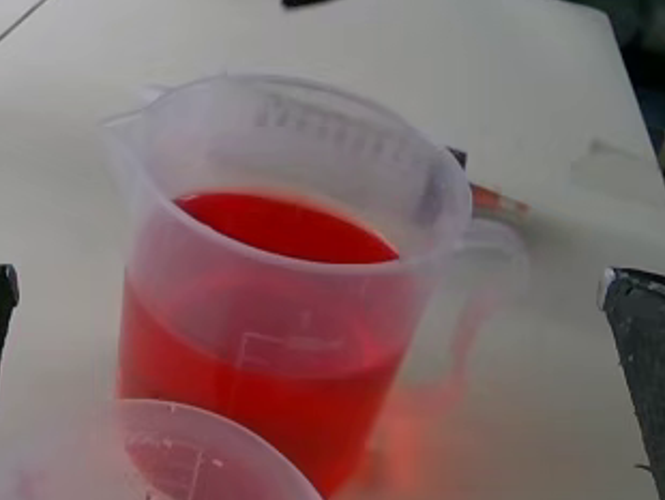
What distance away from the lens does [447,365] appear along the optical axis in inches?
13.09

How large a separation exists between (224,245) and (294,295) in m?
0.022

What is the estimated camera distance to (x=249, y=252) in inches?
8.06

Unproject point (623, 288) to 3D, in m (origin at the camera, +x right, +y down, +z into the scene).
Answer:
(0.031, 0.004, 0.096)

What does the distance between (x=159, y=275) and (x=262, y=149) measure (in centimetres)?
7.9

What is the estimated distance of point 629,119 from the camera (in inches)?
22.31

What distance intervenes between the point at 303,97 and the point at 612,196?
0.846ft

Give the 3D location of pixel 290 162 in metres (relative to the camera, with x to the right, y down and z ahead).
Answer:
(-0.014, -0.029, 0.283)

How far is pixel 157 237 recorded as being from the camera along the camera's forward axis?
213mm

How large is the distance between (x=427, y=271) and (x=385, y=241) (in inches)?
1.66

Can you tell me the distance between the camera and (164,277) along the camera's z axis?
0.217 metres

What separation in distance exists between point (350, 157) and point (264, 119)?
0.031 meters

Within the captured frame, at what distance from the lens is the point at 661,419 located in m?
0.090

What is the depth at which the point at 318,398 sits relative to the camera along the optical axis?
0.237 m

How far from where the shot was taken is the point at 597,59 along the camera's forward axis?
638 millimetres

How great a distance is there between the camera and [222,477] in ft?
0.614

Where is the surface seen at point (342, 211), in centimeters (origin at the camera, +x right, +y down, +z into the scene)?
(0.3, -1.3, 28.1)
